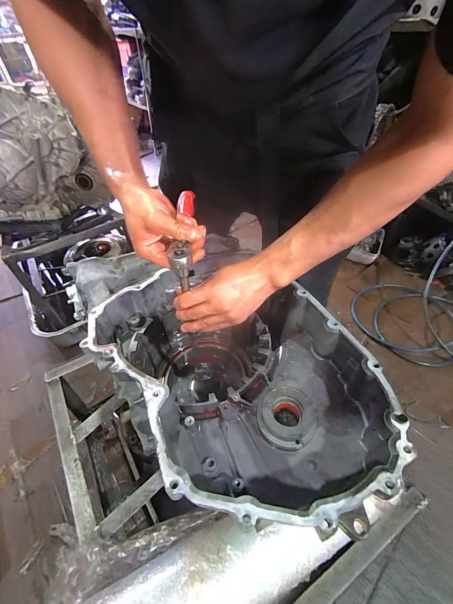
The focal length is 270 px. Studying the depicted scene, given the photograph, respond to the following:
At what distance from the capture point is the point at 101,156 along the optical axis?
34.3cm

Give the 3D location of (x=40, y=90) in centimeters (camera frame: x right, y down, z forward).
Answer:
(-52.4, -59.7, 76.4)

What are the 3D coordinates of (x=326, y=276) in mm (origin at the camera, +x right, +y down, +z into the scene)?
(188, -49, 511)

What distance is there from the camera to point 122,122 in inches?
13.55

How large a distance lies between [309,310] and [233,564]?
0.375 metres

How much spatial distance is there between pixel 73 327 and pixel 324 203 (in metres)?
1.008

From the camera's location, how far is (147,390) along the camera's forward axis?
0.365 metres

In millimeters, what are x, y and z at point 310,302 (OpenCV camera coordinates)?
(146, 1, 469)

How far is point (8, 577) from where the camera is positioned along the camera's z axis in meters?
0.669

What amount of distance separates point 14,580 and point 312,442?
2.820ft

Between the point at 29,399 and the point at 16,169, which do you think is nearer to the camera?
the point at 16,169

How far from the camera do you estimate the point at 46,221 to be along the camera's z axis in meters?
0.945

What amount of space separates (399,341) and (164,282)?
985mm

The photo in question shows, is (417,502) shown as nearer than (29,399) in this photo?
Yes

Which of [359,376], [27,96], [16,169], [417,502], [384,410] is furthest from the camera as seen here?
[16,169]

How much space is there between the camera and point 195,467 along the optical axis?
36.4cm

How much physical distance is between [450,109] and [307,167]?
0.651 feet

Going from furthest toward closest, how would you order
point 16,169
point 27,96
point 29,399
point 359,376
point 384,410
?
point 29,399 > point 16,169 > point 27,96 > point 359,376 > point 384,410

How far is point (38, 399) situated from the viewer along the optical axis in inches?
37.93

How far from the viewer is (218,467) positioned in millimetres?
372

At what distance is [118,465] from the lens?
0.809m

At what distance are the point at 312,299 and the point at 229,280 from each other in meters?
0.187
